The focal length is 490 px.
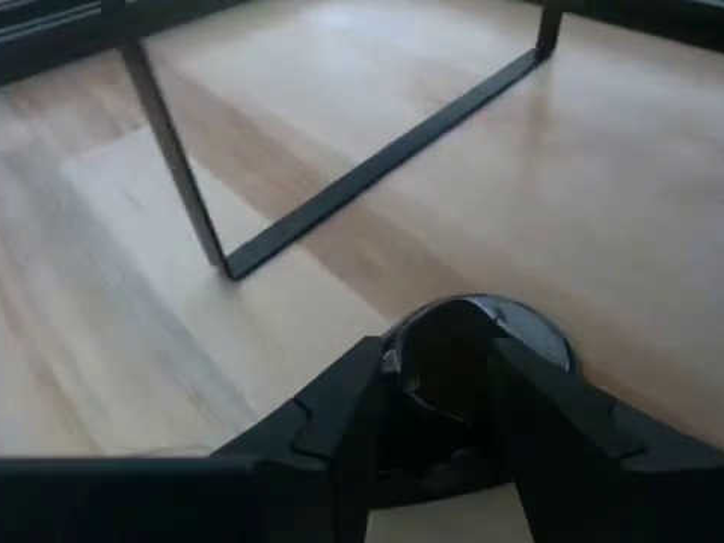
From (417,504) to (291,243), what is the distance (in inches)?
3.83

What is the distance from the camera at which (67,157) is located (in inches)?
9.06

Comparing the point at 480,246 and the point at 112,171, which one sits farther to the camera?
the point at 112,171

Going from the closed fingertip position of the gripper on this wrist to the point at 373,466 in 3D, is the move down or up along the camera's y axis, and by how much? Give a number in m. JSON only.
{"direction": "down", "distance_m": 0.018}

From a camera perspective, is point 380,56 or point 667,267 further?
point 380,56

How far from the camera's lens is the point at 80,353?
150mm

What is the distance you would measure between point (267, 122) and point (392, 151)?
6.7 centimetres

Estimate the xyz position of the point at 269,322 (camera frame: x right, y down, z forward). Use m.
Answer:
(-0.028, 0.015, 0.151)

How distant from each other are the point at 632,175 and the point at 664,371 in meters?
0.09

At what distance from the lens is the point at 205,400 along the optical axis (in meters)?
0.14

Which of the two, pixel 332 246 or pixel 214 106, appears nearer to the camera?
pixel 332 246

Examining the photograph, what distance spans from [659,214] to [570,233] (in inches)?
1.31

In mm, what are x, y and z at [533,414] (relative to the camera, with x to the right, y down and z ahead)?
(28, 24, 79)

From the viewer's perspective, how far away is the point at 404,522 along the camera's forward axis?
0.353ft

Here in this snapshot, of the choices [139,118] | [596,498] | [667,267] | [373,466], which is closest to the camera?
[596,498]

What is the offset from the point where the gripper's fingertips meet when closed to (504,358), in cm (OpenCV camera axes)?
(1.0, -0.2, -1.5)

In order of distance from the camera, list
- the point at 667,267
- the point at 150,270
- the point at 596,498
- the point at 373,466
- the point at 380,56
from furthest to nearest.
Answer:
the point at 380,56
the point at 150,270
the point at 667,267
the point at 373,466
the point at 596,498

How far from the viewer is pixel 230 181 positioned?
0.672 feet

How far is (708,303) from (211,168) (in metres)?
0.19

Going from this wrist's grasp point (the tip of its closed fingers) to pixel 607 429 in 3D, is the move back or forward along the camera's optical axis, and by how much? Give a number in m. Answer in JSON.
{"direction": "back", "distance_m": 0.045}

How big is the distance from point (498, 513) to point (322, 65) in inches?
9.50

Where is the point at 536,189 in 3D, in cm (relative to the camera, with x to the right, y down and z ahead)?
(6.5, -3.1, 18.0)

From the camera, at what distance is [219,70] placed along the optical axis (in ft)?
0.92

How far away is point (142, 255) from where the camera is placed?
0.18 meters

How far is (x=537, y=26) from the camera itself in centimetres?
28.0

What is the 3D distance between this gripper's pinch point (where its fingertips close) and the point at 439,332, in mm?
11

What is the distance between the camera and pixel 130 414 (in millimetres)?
134
